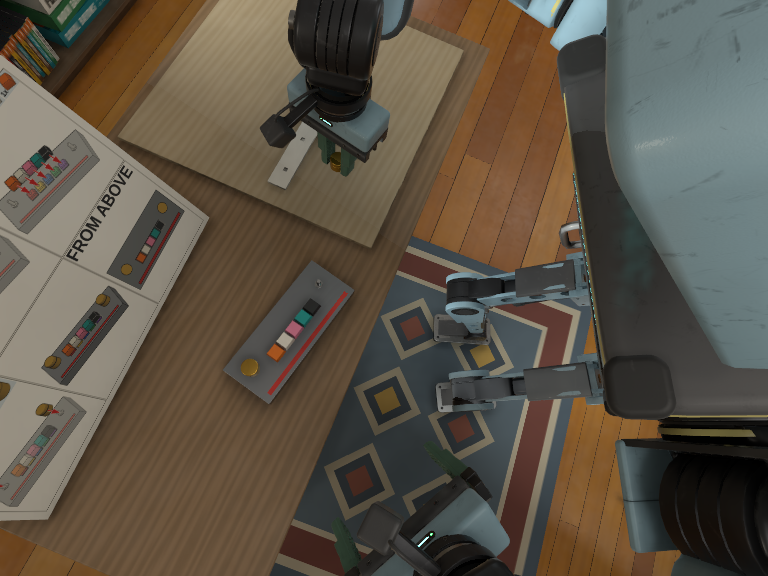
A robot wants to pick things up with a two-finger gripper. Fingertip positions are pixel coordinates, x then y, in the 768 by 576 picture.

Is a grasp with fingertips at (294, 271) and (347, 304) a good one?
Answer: No

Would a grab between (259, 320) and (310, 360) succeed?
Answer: Yes

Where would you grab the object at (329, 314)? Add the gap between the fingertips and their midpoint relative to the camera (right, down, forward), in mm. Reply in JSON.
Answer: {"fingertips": [[266, 311], [318, 349]], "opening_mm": 90, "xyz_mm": [-127, 58, 597]}

